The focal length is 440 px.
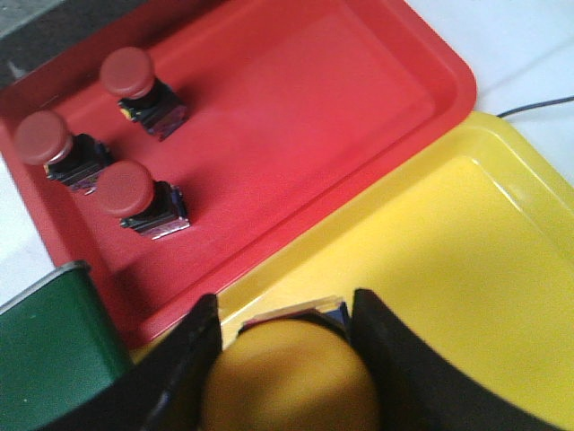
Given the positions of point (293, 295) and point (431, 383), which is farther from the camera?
point (293, 295)

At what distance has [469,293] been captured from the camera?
307 mm

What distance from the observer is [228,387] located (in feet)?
0.288

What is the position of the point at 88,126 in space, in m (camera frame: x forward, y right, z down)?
(0.384, -0.169, -0.068)

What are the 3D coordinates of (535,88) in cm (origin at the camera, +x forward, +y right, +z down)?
(34.5, 19.5, -9.0)

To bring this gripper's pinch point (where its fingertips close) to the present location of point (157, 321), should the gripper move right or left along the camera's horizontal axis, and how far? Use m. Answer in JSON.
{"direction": "left", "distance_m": 0.088}

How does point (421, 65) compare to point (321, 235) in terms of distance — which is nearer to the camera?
point (321, 235)

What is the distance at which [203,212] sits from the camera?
348mm

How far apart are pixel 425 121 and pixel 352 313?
0.271 metres

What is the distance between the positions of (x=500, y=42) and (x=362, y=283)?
22.6 cm

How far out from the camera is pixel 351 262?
32.4cm

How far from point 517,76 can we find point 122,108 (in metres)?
0.309

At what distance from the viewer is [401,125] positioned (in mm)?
349

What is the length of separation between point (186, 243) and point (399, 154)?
17.2 centimetres

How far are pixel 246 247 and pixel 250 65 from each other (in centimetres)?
16.4

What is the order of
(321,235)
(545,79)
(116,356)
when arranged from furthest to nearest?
(545,79) > (321,235) > (116,356)

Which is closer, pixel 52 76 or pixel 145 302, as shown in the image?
pixel 145 302

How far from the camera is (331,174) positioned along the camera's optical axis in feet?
1.131

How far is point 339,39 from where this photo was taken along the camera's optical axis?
381 mm

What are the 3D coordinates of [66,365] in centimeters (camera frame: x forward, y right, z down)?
(26.2, -12.8, 9.4)

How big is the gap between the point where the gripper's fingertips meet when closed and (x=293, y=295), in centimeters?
20.8

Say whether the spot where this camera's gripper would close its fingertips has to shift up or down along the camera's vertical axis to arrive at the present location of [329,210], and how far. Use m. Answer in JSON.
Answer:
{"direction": "up", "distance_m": 0.028}

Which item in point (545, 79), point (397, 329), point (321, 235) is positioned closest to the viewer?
point (397, 329)

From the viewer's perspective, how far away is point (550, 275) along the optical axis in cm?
30.4

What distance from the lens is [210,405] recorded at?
0.087 meters

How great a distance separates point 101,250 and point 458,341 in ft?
0.887

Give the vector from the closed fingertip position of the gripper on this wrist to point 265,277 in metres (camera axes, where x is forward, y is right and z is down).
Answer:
(0.197, -0.016, 0.020)
